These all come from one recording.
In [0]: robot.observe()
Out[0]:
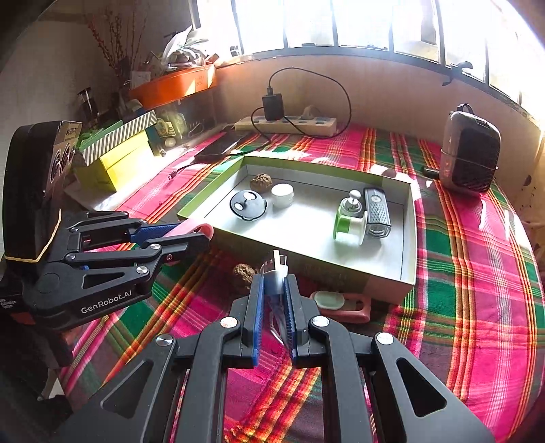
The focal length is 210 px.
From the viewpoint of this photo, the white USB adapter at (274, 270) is 11.9 centimetres away.
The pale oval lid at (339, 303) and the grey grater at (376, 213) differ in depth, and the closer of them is the pale oval lid.
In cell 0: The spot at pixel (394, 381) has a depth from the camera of 4.4 centimetres.
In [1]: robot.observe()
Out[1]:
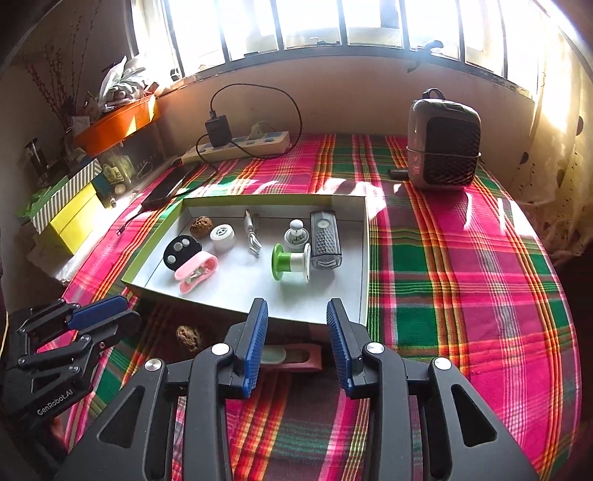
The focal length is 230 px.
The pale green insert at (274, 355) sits 14.3 centimetres from the camera.
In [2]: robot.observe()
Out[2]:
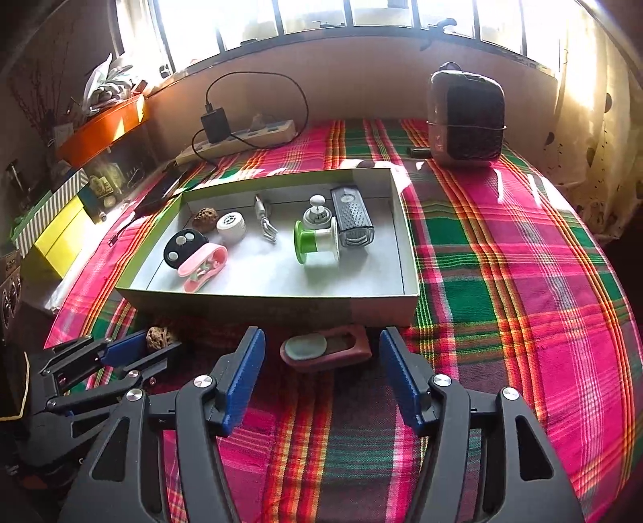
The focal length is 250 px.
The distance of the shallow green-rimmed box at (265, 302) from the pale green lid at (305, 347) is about 3.5 centimetres.
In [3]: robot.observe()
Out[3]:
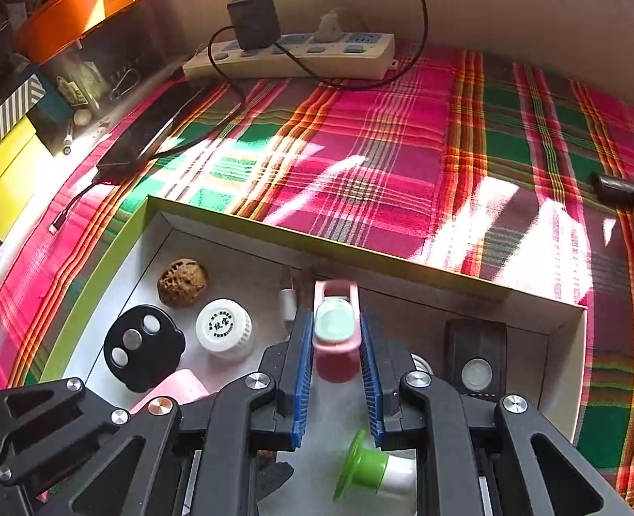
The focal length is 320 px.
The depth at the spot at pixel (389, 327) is 14.5 centimetres.
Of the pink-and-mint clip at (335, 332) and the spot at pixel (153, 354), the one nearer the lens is the pink-and-mint clip at (335, 332).
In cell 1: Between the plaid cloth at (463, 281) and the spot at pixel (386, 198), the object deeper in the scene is the spot at pixel (386, 198).
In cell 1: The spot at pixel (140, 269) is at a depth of 21.8 centimetres.
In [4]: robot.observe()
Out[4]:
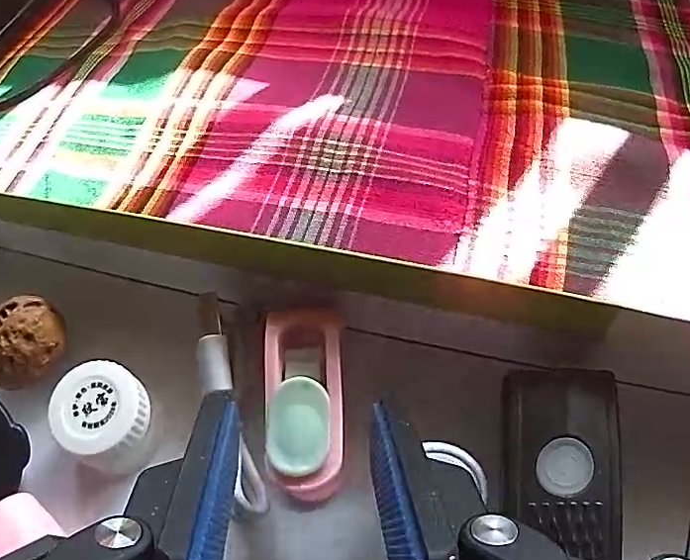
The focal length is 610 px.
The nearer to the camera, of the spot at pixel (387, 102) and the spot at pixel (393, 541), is the spot at pixel (393, 541).
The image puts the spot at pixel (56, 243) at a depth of 17.9 centimetres.
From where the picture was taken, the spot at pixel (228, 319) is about 17.0 centimetres away.
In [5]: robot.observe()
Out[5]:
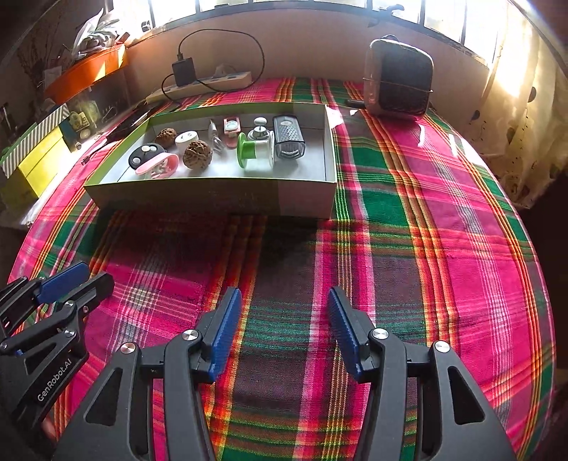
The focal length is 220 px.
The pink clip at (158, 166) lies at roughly 17.9 centimetres from the camera.
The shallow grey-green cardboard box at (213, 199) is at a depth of 15.2 centimetres.
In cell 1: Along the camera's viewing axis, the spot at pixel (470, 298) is 16.4 centimetres out.
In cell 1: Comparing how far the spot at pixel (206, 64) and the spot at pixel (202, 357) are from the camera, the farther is the spot at pixel (206, 64).
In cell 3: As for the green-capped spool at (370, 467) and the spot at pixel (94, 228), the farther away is the spot at pixel (94, 228).
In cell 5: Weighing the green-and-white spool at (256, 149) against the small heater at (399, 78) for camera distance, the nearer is the green-and-white spool.
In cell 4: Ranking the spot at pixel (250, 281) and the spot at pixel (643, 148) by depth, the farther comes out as the spot at pixel (643, 148).
